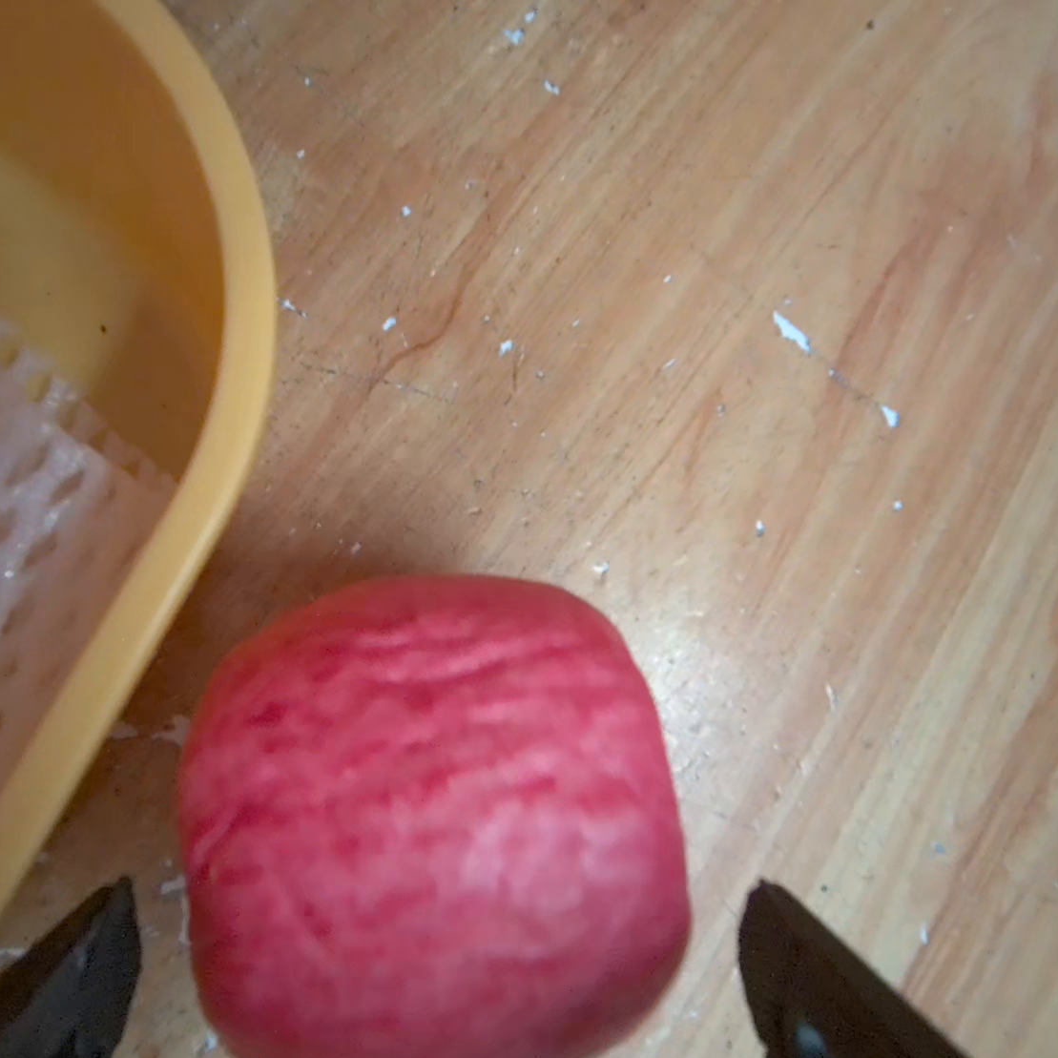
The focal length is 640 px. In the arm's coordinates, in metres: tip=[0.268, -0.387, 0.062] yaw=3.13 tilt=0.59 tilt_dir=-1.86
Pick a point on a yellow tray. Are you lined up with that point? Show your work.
Yellow tray: pixel (54, 200)
Spot straight below the gripper: (437, 916)
Offset right in the image ≈ -0.068 m
Offset up in the image ≈ 0.115 m
Image right, in the arm's axes = (cos(yaw), sin(yaw)) = (cos(3.13), sin(3.13)) = (-1.000, 0.012)
Image up, in the arm's axes = (-sin(yaw), cos(yaw)) = (-0.012, -1.000)
Move = offset right × image right + offset up × image up = -0.068 × (-1.000, 0.012) + 0.115 × (-0.012, -1.000) = (0.067, -0.116) m
Goal = tip + move = (0.268, -0.387) + (0.067, -0.116) = (0.335, -0.503) m
Distance to move = √(0.067² + (-0.116)²) = 0.134 m
Lined up (within 0.02 m)? 0.134 ≥ 0.02, so no
